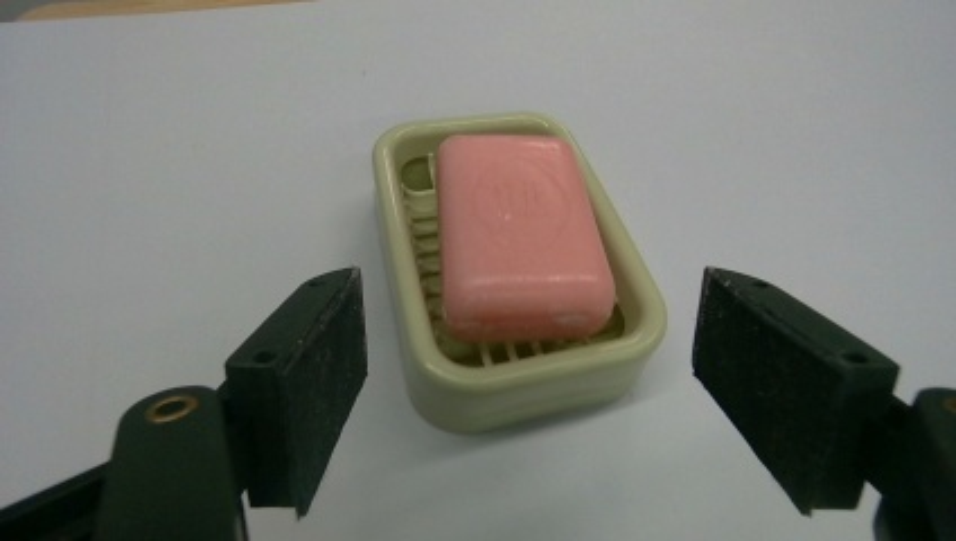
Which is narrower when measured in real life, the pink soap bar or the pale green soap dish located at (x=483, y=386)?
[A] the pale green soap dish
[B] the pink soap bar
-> B
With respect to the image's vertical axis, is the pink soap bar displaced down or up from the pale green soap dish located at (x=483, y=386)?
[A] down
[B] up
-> B
